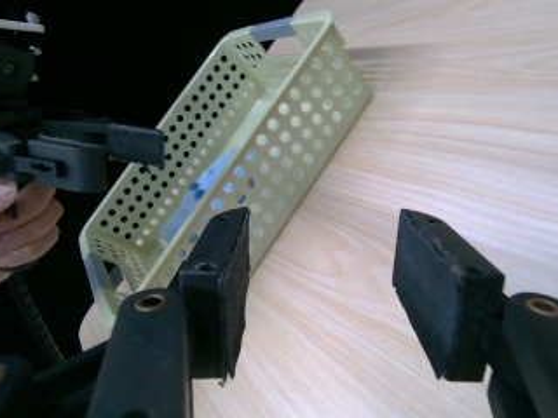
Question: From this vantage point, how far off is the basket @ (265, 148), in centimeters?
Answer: Approximately 29.3 centimeters.

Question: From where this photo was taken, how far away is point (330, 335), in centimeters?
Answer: Approximately 24.5 centimeters.

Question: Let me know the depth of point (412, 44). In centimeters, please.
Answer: Approximately 34.1 centimeters.

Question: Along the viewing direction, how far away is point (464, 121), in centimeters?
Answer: Approximately 25.9 centimeters.

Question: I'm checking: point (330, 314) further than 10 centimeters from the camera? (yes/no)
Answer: Yes.

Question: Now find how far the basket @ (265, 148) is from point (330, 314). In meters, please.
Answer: Approximately 0.132 meters.

